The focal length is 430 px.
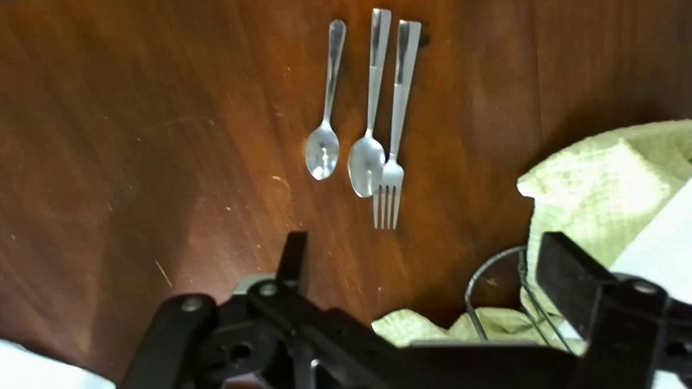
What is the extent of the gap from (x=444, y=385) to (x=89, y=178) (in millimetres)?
417

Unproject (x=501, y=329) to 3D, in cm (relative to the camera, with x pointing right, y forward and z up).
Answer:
(17.5, 47.8, -15.2)

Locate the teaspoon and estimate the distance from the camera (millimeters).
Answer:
(322, 153), 402 millimeters

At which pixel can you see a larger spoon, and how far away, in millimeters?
[367, 164], 404 millimeters

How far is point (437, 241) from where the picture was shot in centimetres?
45.2

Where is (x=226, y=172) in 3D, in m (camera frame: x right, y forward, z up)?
(-0.113, 0.405, 0.020)

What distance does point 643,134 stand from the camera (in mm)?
365

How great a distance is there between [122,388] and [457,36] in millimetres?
363

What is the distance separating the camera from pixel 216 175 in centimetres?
40.6

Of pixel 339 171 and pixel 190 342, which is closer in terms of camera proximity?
pixel 190 342

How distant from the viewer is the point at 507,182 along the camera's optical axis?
43.0cm

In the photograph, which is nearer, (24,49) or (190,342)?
(190,342)

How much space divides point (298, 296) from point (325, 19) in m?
0.30

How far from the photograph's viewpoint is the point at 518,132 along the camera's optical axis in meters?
0.41

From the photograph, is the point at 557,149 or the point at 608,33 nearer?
the point at 608,33

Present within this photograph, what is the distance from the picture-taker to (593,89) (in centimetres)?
39.6

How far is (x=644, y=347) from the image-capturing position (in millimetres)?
85

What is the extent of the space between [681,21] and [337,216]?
0.35 meters

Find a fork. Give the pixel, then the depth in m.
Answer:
[398, 118], 0.390 m

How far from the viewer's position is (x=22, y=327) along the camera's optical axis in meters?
0.46
